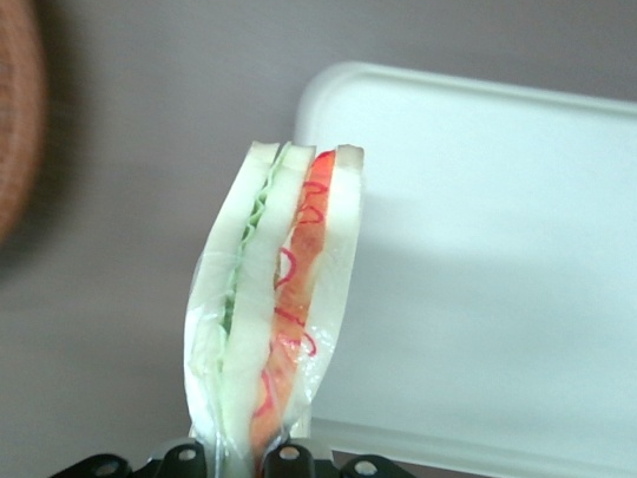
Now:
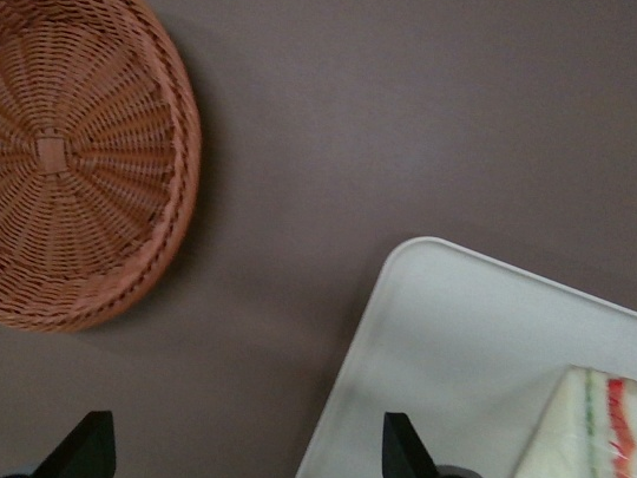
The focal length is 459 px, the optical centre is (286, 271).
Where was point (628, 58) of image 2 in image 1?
out of view
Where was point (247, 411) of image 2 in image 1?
hidden
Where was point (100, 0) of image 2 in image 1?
out of view
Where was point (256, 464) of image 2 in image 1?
hidden
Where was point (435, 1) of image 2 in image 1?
out of view
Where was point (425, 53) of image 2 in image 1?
out of view
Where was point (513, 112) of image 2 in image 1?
out of view
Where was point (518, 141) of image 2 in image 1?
out of view
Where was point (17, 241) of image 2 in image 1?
out of view
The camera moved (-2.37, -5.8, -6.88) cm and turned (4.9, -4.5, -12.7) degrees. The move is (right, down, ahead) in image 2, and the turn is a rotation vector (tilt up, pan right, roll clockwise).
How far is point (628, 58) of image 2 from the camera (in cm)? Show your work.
Match in image 1: out of view, so can't triangulate
Estimated depth ~ 31.5 cm
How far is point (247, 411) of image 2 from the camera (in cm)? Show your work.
Match in image 1: hidden, so can't triangulate
Estimated depth ~ 40.9 cm
